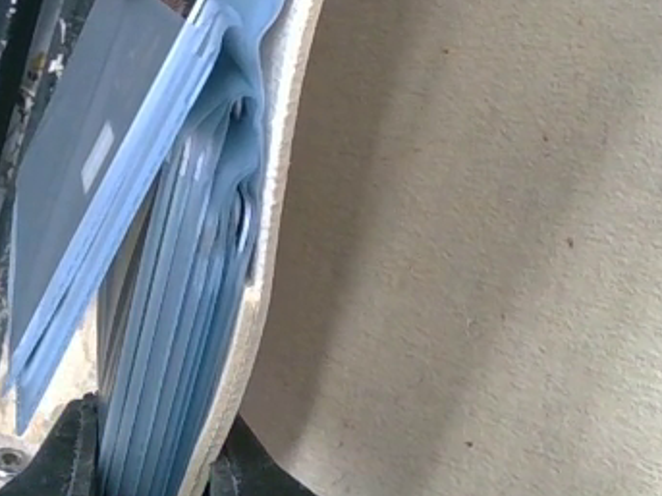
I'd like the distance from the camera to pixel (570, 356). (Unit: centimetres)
Depth: 15 centimetres.

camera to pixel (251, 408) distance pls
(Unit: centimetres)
Somewhere near 18 centimetres.

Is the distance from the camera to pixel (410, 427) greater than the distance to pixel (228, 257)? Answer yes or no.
yes

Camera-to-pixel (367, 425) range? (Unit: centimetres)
17 centimetres or so.

